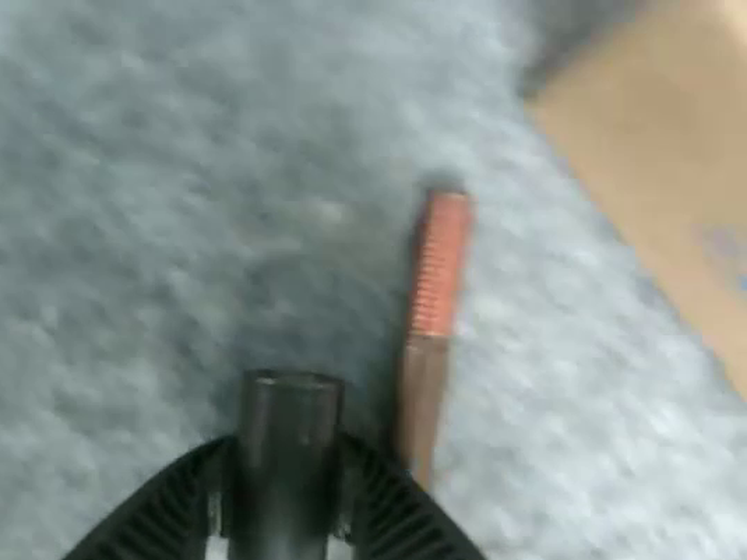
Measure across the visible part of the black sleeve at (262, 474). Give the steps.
Physical size ≈ 2.2 cm
Edge pixels: (216, 477), (342, 471)
Size in the image = sqrt((342 - 216)^2 + (477 - 471)^2) = 126 px
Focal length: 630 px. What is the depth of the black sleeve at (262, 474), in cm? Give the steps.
Distance from the camera = focal length * physical size / size in the image = 630 * 2.2 / 126 = 11.0 cm
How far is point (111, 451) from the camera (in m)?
0.122
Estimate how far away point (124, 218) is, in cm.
11.9
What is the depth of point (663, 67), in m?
0.084
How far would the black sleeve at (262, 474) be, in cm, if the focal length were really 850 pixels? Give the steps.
Distance from the camera = focal length * physical size / size in the image = 850 * 2.2 / 126 = 14.8 cm
